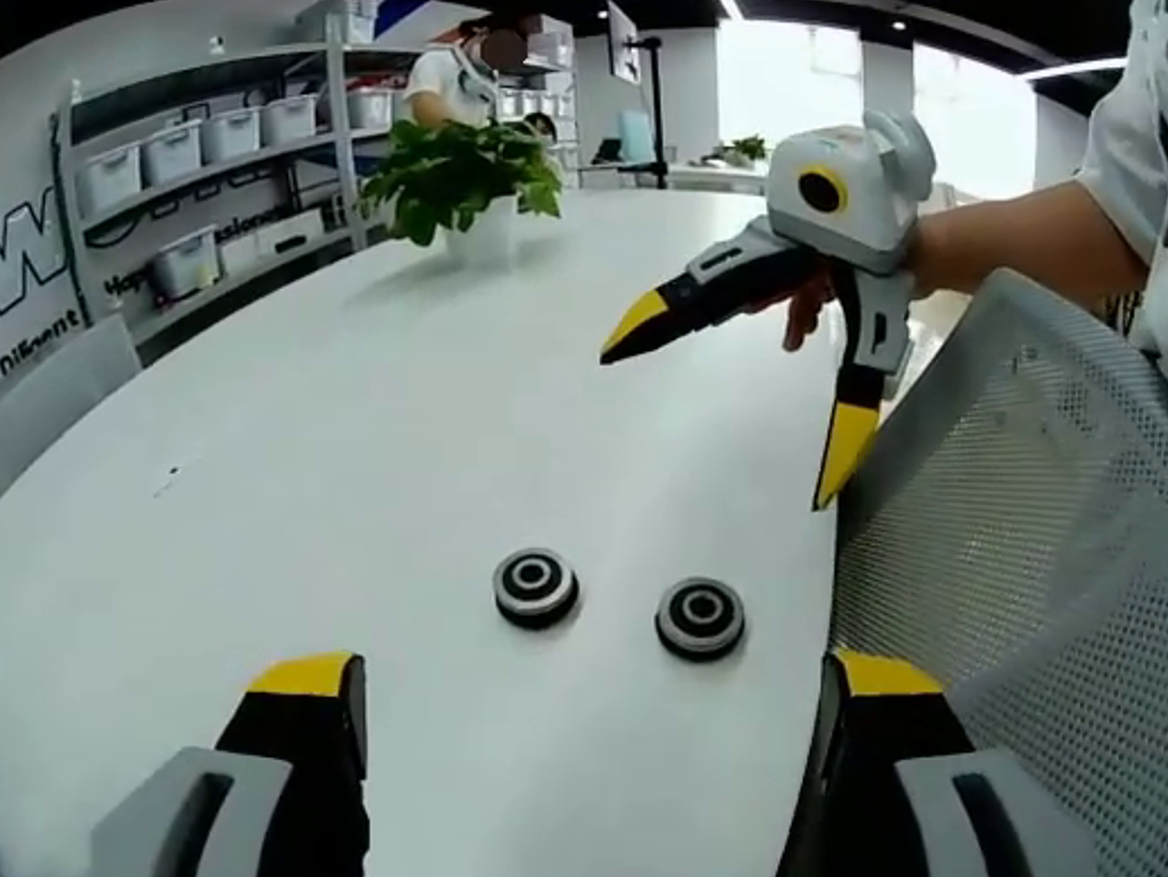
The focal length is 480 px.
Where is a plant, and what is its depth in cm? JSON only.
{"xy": [445, 174], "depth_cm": 68.0}
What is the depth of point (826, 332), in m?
0.520
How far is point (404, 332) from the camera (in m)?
0.579
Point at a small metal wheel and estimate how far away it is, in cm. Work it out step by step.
Location: (535, 587)
Edges: (494, 588), (578, 588)
Size in pixels = 578 - 494 = 84 px
Real size ≈ 4.3 cm
Distance from the camera = focal length · real size / size in pixels = 480 · 4.3 / 84 = 24.6 cm
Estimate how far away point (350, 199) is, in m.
1.999
